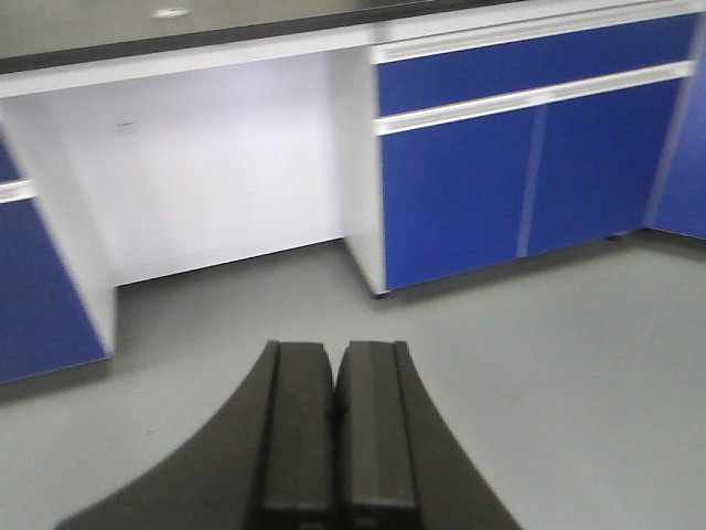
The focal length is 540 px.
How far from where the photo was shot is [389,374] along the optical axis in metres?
0.10

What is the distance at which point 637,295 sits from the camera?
1.44 metres

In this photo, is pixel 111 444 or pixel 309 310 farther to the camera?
pixel 309 310

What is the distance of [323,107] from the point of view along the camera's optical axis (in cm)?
147.6

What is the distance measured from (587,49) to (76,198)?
1.21 metres

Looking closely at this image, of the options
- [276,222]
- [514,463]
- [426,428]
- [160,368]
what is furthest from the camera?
[276,222]

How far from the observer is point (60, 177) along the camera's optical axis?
3.991ft

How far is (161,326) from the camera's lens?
1448 mm

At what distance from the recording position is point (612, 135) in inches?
52.49

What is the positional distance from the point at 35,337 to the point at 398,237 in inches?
32.62

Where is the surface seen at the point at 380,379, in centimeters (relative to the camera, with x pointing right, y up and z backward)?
(0.8, -2.6, -10.3)

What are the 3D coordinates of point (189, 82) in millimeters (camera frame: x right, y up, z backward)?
(-373, 391, -1350)

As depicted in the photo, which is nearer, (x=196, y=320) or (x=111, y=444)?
(x=111, y=444)

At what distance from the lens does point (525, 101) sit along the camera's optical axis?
1.21m

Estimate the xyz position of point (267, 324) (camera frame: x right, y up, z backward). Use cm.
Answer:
(-19.2, -22.0, -143.9)

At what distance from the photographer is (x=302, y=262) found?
1691mm

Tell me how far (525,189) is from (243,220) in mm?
772

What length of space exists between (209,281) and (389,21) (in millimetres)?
933

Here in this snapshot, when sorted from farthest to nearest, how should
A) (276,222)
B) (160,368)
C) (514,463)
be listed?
(276,222) > (160,368) > (514,463)

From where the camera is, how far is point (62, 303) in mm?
1148

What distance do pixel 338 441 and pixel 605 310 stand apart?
1.48 metres

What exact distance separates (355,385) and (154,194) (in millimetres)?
1428

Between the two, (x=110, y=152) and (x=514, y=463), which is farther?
(x=110, y=152)
